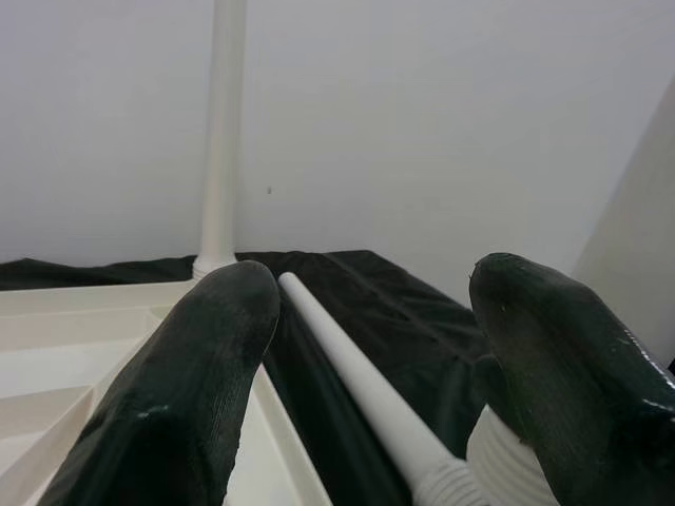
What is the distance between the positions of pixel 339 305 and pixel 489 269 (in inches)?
18.29

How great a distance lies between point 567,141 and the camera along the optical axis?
88.0 cm

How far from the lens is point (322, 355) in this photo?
42.0cm

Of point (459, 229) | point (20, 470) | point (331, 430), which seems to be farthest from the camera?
point (459, 229)

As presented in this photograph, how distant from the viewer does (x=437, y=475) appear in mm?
266

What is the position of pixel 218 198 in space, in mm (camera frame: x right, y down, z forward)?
(-126, -56, 440)

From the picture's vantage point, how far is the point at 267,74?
1.779 ft

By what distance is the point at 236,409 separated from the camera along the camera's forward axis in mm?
74

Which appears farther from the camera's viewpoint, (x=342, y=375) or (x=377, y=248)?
(x=377, y=248)

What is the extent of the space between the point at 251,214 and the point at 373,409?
36.6 centimetres

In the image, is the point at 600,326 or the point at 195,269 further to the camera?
the point at 195,269

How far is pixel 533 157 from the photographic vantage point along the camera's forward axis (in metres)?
0.85

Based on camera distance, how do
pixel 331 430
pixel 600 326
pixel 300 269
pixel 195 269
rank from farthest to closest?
pixel 300 269 > pixel 195 269 > pixel 331 430 > pixel 600 326

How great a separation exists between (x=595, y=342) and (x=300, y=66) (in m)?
0.56

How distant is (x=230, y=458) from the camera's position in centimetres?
7.2

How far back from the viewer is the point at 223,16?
0.37 metres

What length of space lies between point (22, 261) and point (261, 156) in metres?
0.31

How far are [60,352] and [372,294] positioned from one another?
0.36 metres

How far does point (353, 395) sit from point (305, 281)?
266mm

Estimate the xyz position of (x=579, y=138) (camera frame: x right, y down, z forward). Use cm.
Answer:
(49.8, -24.0, 89.1)

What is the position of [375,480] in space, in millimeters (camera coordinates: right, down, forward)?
(23, 153, 289)

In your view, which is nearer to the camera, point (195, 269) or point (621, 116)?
point (195, 269)

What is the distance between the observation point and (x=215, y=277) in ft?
0.28
